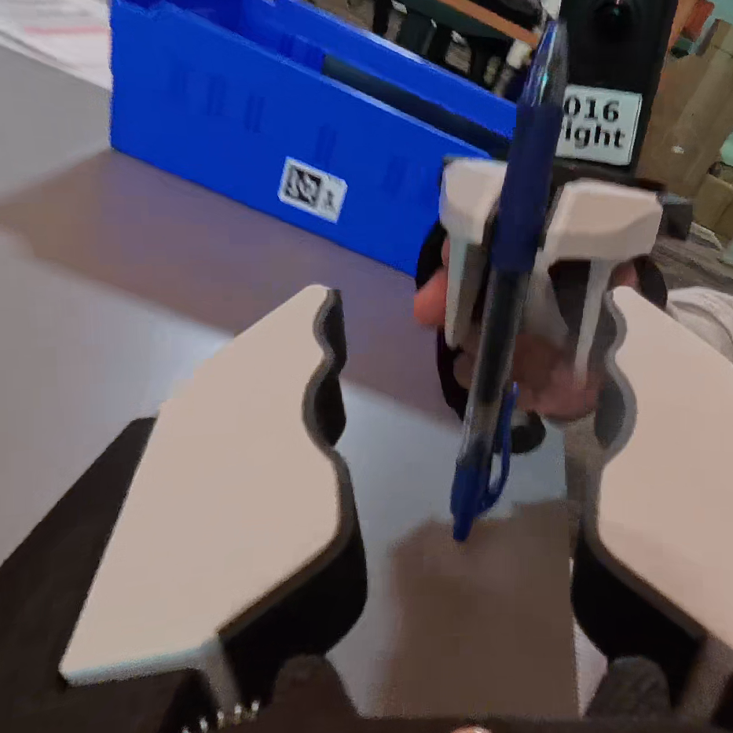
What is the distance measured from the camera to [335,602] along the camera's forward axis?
75 mm

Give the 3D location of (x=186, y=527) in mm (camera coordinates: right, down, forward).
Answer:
(-20, 19, 81)

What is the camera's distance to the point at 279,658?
0.07 m

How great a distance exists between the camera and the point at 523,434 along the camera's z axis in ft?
0.92

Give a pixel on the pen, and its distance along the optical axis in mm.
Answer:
(522, 172), 139 mm

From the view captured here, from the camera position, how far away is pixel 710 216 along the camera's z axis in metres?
4.14

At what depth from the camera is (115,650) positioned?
0.228 feet

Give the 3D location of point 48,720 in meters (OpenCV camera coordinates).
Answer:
(-0.027, 0.032, 0.065)

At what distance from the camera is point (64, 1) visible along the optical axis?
0.64 metres

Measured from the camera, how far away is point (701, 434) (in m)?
0.08

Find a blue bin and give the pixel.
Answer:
(232, 107)

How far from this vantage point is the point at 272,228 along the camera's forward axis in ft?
1.41
